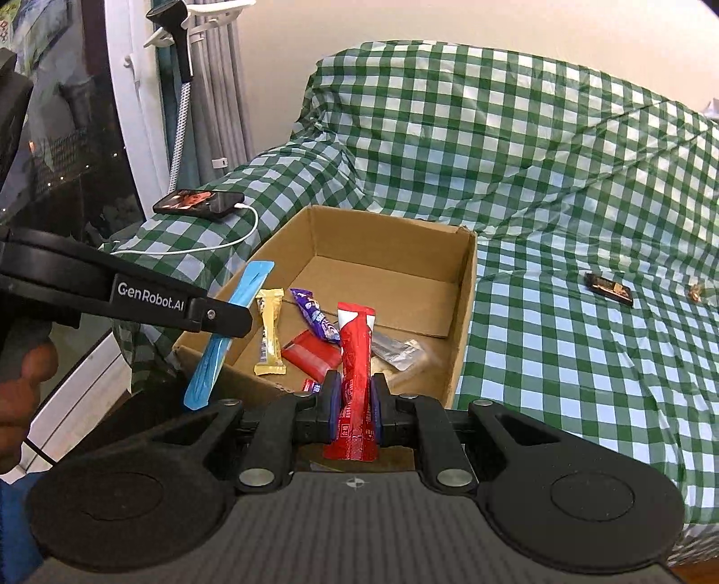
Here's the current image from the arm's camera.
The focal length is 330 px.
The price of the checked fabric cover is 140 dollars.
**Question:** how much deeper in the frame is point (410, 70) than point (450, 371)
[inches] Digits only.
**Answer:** 13.0

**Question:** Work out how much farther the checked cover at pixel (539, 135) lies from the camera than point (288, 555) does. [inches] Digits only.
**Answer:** 22.8

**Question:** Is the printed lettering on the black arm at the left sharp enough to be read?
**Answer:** Yes, the lettering on the black arm is sharp enough to be read.

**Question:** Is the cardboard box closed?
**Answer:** No, the cardboard box is not closed.

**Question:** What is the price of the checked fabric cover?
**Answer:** The price of the checked fabric cover is 140 dollars.

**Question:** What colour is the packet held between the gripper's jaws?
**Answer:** Red

